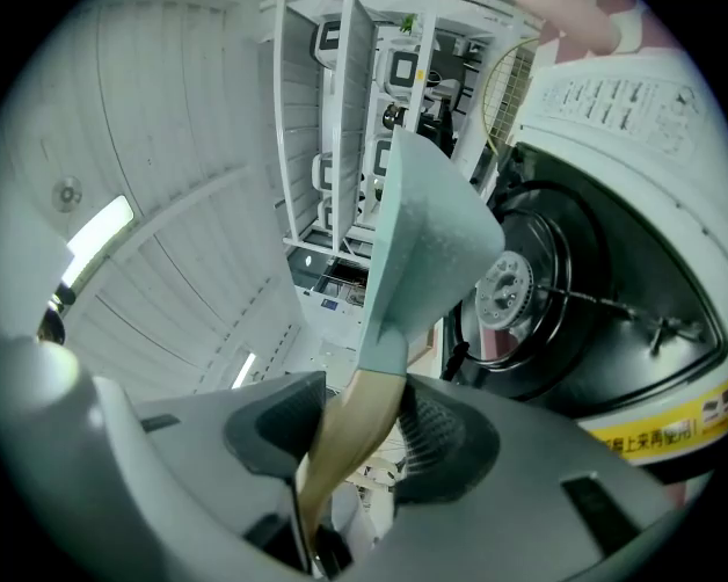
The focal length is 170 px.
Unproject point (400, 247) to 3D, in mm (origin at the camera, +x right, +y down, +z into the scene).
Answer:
(12, -15, 58)

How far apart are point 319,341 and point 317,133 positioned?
4318 mm

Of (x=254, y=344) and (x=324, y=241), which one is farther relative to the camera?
(x=324, y=241)

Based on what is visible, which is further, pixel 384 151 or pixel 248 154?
pixel 248 154

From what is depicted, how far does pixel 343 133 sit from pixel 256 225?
6.682ft

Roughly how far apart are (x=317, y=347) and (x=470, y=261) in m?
4.720

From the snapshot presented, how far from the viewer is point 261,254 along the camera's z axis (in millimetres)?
2633

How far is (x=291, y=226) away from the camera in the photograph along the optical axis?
1541 mm

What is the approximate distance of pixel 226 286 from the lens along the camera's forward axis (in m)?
2.089

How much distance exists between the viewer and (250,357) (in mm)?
2442

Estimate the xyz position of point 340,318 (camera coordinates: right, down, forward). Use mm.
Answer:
(-683, 783, 4948)

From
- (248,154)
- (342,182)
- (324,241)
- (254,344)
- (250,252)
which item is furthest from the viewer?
(324,241)

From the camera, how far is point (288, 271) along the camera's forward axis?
3.217m

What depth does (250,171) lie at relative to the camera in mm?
1669

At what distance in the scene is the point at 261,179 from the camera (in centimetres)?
182.1

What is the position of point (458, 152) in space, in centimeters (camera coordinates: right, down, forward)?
(71.7, -105.1, 102.7)

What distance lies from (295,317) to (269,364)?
1381 mm

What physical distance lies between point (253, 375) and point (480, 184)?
4.834 meters

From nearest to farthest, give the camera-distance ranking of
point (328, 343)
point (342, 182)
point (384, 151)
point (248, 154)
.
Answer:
point (384, 151) → point (342, 182) → point (248, 154) → point (328, 343)

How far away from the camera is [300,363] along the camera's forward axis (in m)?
4.093

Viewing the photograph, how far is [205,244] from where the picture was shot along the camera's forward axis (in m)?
1.577

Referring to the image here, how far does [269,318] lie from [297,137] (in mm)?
3320

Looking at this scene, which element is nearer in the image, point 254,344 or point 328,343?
point 254,344
